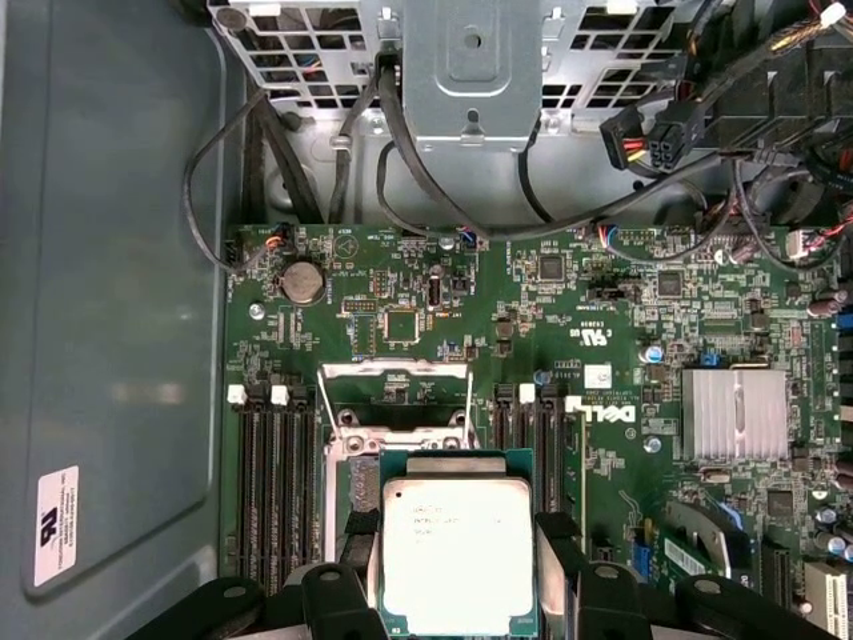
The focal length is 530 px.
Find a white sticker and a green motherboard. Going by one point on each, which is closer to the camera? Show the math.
White sticker: pixel (57, 487), depth ≈ 15.1 cm
Green motherboard: pixel (593, 352), depth ≈ 25.8 cm
Depths: 15.1 < 25.8
Answer: white sticker
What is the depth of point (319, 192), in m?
0.283
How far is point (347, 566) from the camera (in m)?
0.108
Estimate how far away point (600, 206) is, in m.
0.275
